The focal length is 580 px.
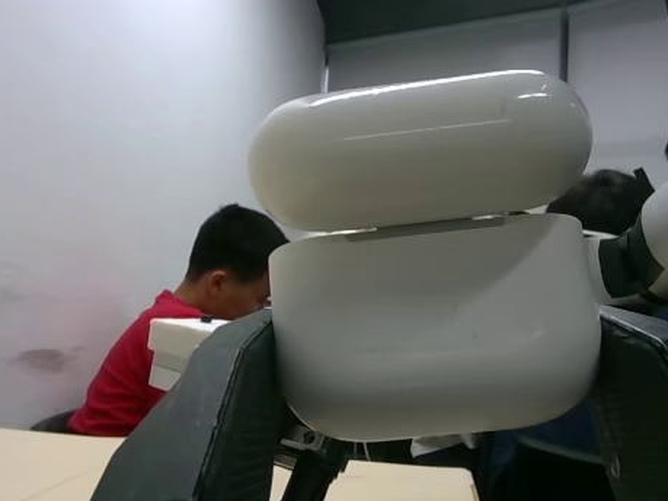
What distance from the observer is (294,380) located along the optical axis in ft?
0.290

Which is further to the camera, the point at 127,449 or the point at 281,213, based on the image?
the point at 281,213

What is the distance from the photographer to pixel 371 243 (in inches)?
3.51

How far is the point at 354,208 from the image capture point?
3.42 inches

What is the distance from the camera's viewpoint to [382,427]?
86 millimetres

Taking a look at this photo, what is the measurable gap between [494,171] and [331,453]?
172mm

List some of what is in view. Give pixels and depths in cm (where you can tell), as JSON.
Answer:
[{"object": "table", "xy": [32, 498]}, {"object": "case", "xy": [441, 309], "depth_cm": 8.6}]

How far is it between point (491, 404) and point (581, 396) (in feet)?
0.047

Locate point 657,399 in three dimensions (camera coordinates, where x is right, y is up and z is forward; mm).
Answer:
(41, -19, 69)

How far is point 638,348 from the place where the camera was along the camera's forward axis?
2.97 inches

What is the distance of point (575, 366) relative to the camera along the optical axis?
0.268 ft

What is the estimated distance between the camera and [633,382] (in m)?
0.076

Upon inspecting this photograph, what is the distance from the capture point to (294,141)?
85mm

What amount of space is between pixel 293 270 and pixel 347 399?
0.022 metres

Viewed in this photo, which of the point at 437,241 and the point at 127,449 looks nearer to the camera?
the point at 127,449

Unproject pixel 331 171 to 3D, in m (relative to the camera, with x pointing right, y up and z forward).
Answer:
(0.000, 0.011, 0.084)
